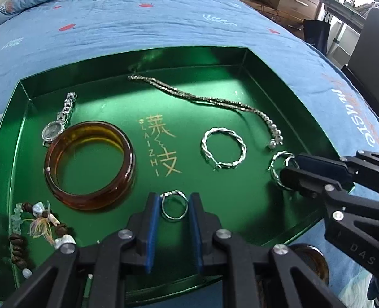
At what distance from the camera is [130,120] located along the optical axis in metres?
0.17

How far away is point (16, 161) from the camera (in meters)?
0.12

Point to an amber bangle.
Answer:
[90, 165]

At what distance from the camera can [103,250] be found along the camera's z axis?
63 mm

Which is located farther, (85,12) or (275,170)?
(85,12)

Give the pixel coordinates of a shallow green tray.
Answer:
(4, 162)

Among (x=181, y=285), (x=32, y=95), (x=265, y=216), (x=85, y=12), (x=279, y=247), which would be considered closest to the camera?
(x=279, y=247)

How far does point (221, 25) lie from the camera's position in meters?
0.39

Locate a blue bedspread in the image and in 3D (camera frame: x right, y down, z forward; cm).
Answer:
[177, 19], at (-2.2, -31.2, 36.4)

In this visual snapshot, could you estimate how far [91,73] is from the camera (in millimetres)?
181

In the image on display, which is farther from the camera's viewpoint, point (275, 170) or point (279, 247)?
point (275, 170)

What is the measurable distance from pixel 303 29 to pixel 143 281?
1896 mm

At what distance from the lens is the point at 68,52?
0.771 feet

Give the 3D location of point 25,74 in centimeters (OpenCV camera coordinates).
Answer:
(-25.2, -12.2, 19.4)

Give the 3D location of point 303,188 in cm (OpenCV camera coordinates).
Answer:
(8.5, 2.6, 12.1)

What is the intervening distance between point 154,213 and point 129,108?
11.6cm

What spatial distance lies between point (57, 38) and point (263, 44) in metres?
0.45

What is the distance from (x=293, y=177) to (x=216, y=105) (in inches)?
4.18

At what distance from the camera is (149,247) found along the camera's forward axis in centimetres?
7.2

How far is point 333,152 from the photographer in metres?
0.15
